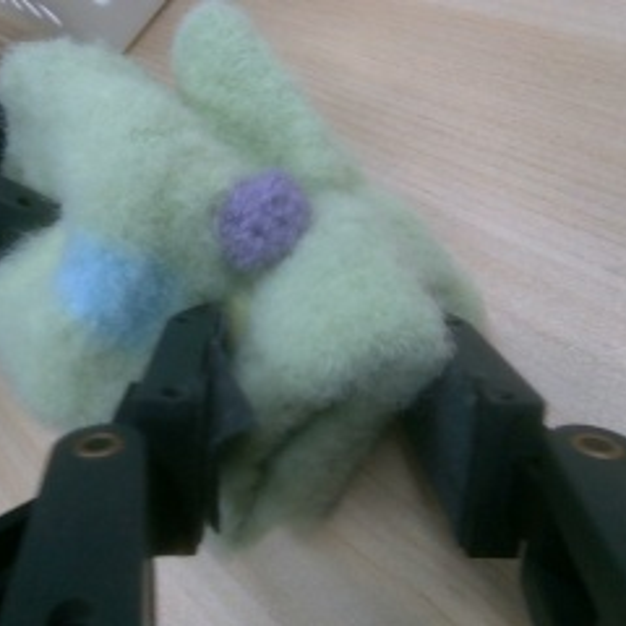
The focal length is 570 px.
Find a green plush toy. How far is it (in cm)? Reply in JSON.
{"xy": [225, 209], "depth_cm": 9.4}
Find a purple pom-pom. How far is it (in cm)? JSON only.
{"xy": [267, 207], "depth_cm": 9.3}
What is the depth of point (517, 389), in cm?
7.1
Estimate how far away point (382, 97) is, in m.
0.143
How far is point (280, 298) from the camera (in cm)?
8.9
